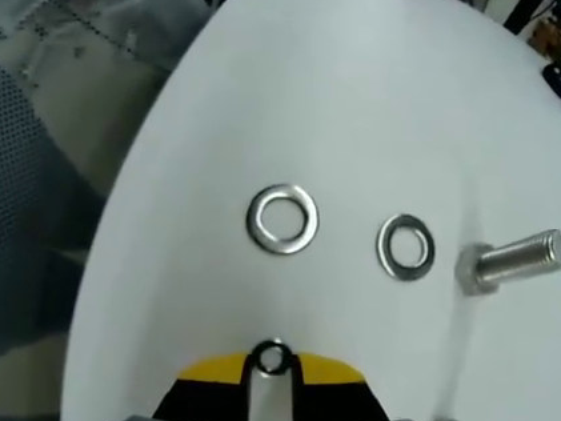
Input: In this picture, how far from the camera is the point at (259,137)? Answer in a sentence.
Output: In this image, the depth of the point at (259,137) is roughly 15.2 cm.
Input: Would the point at (240,265) be more than 6.7 cm from the camera in this shot? (yes/no)
Output: yes
Input: Less than 30 cm from the camera: is that where the point at (424,169) is? (yes/no)
Output: yes
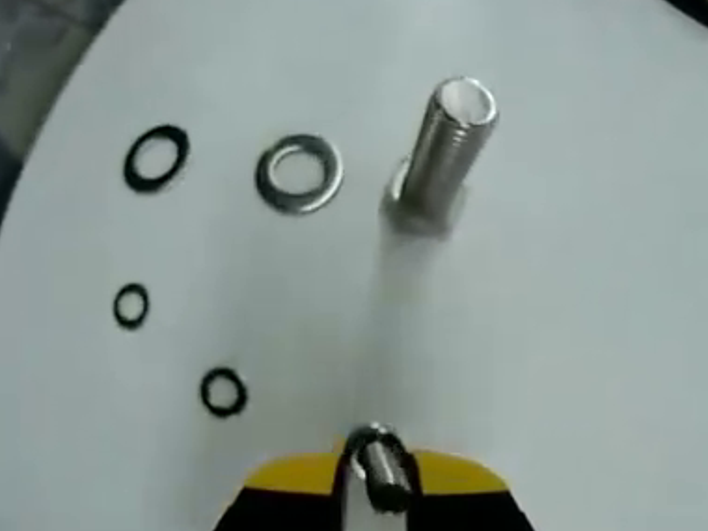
Input: In this picture, how far from the camera is the point at (341,114)? Answer in a sentence.
Output: In this image, the depth of the point at (341,114) is roughly 16.4 cm.
Input: Would the point at (325,472) be more than 6 cm from the camera in this shot? (yes/no)
Output: yes
Input: Less than 35 cm from the camera: is that where the point at (563,172) is? (yes/no)
Output: yes
